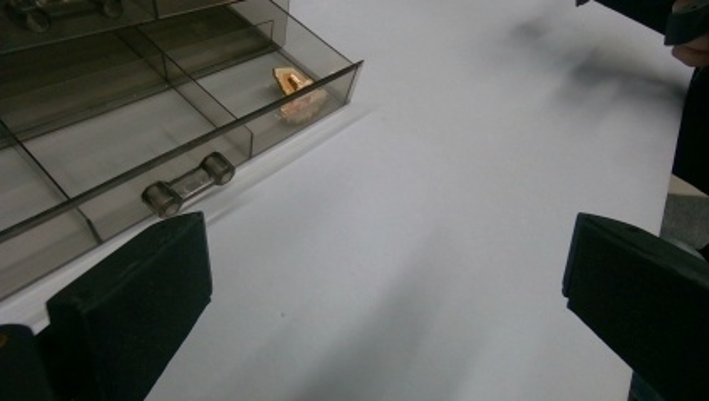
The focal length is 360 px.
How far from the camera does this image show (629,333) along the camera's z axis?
70 millimetres

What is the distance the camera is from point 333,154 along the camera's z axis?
0.650ft

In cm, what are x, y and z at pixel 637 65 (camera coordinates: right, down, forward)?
(30.1, -14.3, 38.2)

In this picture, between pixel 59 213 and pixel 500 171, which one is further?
pixel 500 171

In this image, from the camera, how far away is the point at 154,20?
0.165 meters

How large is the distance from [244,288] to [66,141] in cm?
10.7

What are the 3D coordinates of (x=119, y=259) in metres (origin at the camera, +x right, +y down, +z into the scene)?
(-0.042, 0.010, 0.064)

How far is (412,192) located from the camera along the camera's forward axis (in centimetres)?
19.5

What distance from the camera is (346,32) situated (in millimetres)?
278

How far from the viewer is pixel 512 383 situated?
0.479 feet

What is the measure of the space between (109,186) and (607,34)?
51.4 centimetres

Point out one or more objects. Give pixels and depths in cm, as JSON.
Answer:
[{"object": "drawer handle", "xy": [188, 184], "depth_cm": 14.5}]

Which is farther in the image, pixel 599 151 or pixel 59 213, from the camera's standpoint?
pixel 599 151

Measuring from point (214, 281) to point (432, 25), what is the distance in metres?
0.287

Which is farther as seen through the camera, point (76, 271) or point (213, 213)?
point (213, 213)

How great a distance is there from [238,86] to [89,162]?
87mm

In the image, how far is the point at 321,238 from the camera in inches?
6.50

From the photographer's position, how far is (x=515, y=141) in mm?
247
